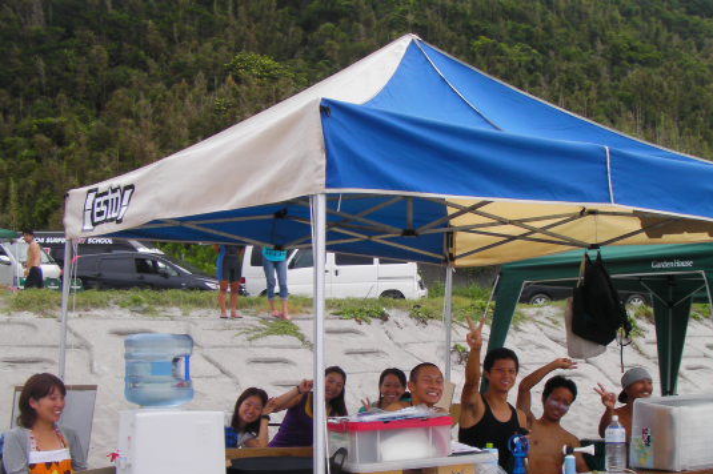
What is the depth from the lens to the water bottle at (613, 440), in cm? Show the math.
Edges: (614, 415), (616, 472)
Real size across the line of sight: about 31.5 cm
Size in pixels = sqrt((616 - 614)^2 + (472 - 415)^2) = 57 px
Focal length: about 940 px
Depth = focal length * real size / size in pixels = 940 * 31.5 / 57 = 519.5 cm
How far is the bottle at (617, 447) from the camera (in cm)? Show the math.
Edges: (614, 415), (616, 472)
Real size across the line of sight: about 31.5 cm
Size in pixels = sqrt((616 - 614)^2 + (472 - 415)^2) = 57 px
Depth = focal length * real size / size in pixels = 940 * 31.5 / 57 = 519.5 cm
